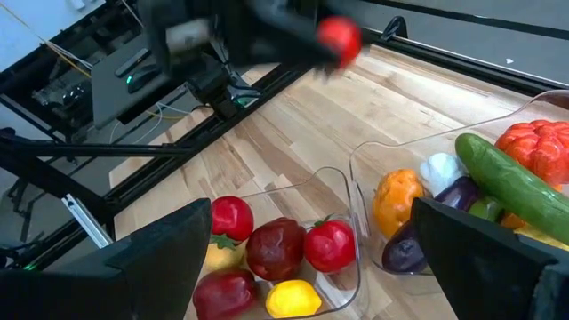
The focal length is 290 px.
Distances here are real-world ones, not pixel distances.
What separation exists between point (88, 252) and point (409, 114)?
714 millimetres

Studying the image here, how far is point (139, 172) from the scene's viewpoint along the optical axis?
0.692 metres

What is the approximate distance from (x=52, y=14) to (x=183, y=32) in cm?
311.5

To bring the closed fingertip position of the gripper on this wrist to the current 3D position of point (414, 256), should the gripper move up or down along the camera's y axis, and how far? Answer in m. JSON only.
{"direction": "down", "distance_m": 0.076}

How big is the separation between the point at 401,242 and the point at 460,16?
7.512 ft

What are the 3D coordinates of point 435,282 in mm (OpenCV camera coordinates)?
(172, 142, 339)

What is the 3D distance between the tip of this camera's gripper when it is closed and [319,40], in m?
0.111

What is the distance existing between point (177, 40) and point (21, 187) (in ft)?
11.614

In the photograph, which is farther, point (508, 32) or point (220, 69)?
point (508, 32)

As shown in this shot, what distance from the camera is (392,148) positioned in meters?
0.477

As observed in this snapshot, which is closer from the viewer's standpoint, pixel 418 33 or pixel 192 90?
pixel 192 90

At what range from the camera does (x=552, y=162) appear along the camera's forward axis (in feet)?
0.945

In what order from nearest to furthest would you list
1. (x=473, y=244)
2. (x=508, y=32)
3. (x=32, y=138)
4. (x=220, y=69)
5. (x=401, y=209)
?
1. (x=473, y=244)
2. (x=401, y=209)
3. (x=220, y=69)
4. (x=508, y=32)
5. (x=32, y=138)

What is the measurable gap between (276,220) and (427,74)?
1.327 feet

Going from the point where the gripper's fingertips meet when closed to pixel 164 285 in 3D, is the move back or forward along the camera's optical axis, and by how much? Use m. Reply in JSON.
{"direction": "back", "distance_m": 0.036}

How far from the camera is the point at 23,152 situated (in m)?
0.509

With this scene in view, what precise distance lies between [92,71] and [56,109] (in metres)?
2.087

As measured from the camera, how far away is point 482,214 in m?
0.327

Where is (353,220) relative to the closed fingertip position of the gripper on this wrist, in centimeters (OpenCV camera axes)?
(8.2, 6.7, 30.7)

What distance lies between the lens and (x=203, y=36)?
0.186 metres

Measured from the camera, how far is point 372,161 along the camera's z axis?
18.83 inches

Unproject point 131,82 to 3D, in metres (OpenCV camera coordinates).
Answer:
(-0.492, -0.248, 0.891)

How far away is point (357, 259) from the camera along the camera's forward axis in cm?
37.9

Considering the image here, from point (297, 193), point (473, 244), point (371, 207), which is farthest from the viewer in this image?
point (297, 193)

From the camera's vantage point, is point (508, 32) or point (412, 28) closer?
point (508, 32)

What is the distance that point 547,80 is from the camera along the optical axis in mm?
428

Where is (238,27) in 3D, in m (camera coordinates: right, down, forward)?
(-0.032, -0.086, 0.183)
